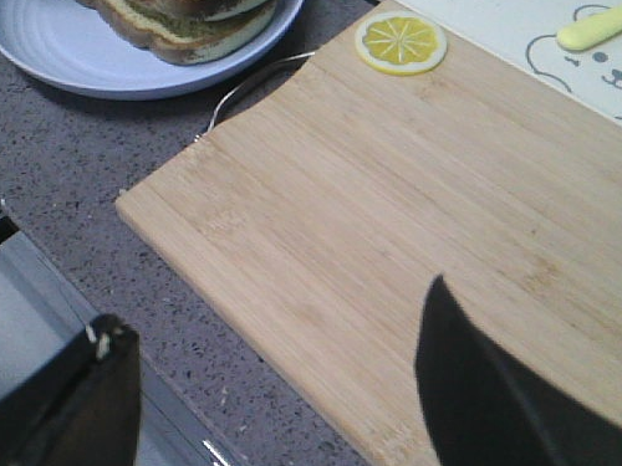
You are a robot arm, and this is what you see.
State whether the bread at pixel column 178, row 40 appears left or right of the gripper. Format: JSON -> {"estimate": "left"}
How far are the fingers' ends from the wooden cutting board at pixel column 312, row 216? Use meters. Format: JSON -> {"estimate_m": 0.21}
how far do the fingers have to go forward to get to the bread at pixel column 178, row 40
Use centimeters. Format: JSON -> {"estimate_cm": 30}
